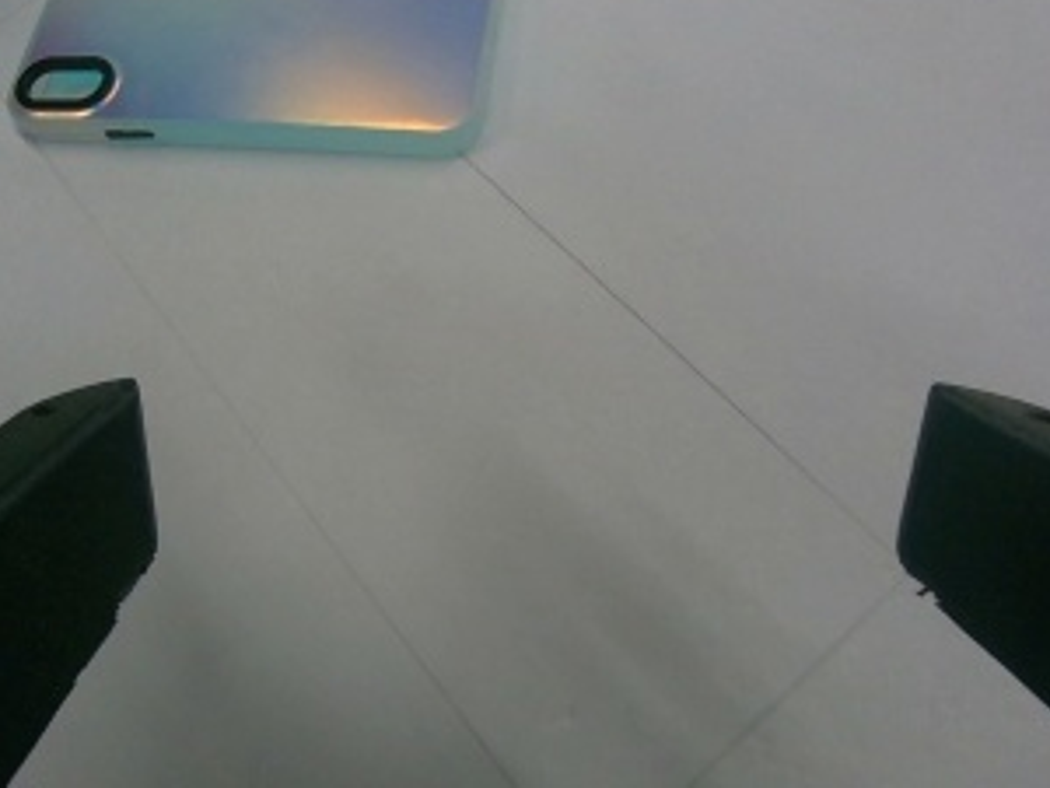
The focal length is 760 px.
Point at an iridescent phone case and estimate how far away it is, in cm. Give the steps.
Location: (271, 47)
Endpoints: (29, 50), (488, 50)
Span in pixels = 488 − 29 = 459 px
Real span ≈ 14.3 cm
Depth = focal length × real span / span in pixels = 760 × 14.3 / 459 = 23.7 cm
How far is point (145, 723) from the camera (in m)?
0.16
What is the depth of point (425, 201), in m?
0.21
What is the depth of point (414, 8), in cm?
22.8
